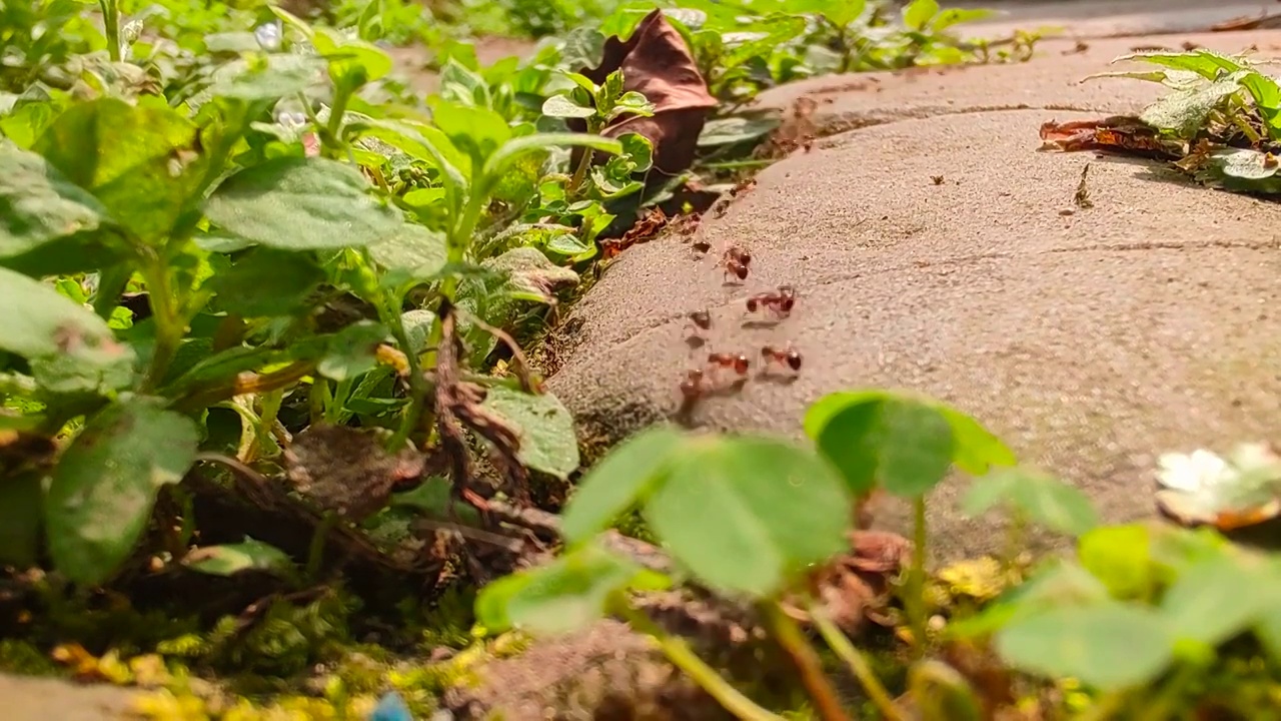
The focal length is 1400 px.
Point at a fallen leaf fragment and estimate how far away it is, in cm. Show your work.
Position in the image: (662, 87)
Endpoints: (641, 21), (680, 172)
Size in the image = √((680 - 641)² + (172 - 21)²) = 156 px
Actual size ≈ 2.8 cm
Depth = focal length × actual size / size in the image = 1400 × 2.8 / 156 = 25.1 cm
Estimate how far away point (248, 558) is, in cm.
13.4
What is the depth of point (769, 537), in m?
0.098
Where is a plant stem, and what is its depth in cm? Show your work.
Position in the image: (918, 580)
Endpoints: (916, 658), (919, 496)
Size in the image = √((919 - 916)² + (658 - 496)²) = 162 px
Actual size ≈ 1.4 cm
Depth = focal length × actual size / size in the image = 1400 × 1.4 / 162 = 12.1 cm
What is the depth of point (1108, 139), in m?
0.216
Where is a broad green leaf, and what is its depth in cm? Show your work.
Position in the image: (749, 514)
Endpoints: (644, 508), (851, 516)
Size in the image = √((851 - 644)² + (516 - 508)²) = 207 px
Actual size ≈ 1.5 cm
Depth = focal length × actual size / size in the image = 1400 × 1.5 / 207 = 10.1 cm
